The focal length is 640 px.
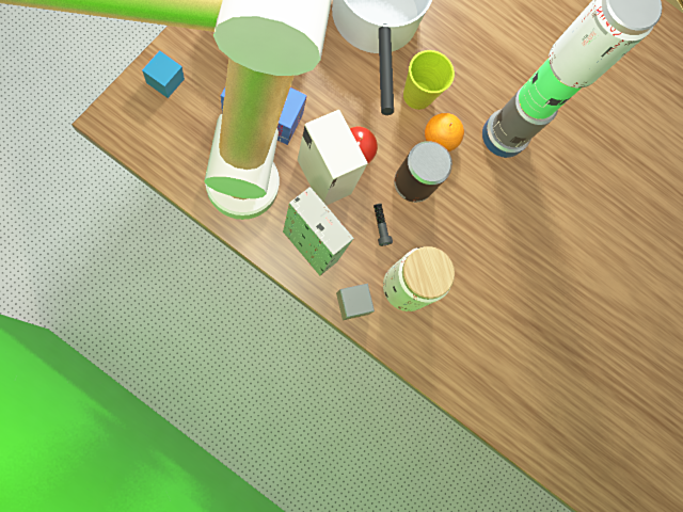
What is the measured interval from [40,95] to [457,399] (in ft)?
4.809

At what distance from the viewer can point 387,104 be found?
1.031m

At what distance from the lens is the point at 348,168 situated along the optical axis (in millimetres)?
963

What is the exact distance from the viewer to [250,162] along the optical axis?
88.3 cm

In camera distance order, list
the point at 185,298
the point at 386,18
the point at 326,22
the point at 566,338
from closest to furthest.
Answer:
the point at 326,22
the point at 566,338
the point at 386,18
the point at 185,298

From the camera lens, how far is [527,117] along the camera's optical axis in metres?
1.039

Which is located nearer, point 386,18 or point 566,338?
point 566,338

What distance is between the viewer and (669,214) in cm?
120.4

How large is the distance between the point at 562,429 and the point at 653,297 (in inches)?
11.82

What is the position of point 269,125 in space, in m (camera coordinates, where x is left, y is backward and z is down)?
(0.086, -0.765, -0.156)

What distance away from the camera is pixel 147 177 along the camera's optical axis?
1076 mm

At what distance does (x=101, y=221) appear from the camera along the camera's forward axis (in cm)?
177.7

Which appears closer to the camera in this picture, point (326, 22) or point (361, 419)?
point (326, 22)

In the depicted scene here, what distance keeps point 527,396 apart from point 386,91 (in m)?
0.564

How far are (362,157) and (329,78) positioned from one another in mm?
263

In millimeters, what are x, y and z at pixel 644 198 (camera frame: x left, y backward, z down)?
(-567, -1203, -107)

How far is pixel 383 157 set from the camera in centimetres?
114.5
